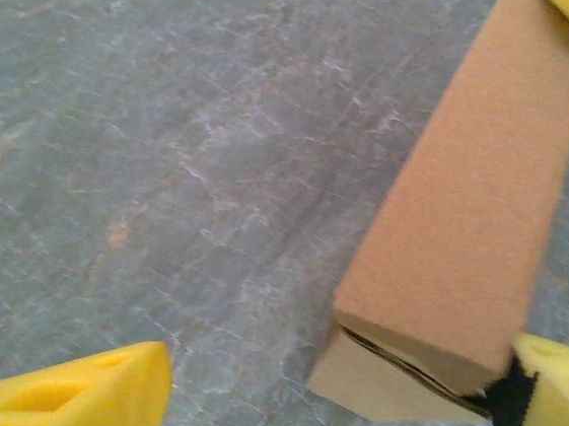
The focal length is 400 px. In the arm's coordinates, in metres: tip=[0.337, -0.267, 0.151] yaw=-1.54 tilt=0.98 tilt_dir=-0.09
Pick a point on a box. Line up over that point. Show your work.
Box: at (477, 212)
Going straight down, the gripper lands at: (284, 393)
Error right in the picture: about 0.035 m
Error up in the picture: about 0.030 m
Picture right, in the arm's axes = (cos(yaw), sin(yaw)) = (cos(-1.54), sin(-1.54)) = (0.031, -1.000)
Picture up, in the arm's axes = (-sin(yaw), cos(yaw)) = (1.000, 0.031)
Move = error right * picture right + error up * picture up = 0.035 * (0.031, -1.000) + 0.030 * (1.000, 0.031) = (0.031, -0.034) m
Goal = tip + move = (0.337, -0.267) + (0.031, -0.034) = (0.368, -0.301) m
Distance to move = sqrt(0.031^2 + (-0.034)^2) = 0.046 m
Lined up before the move (within 0.02 m)? 0.046 >= 0.02, so no
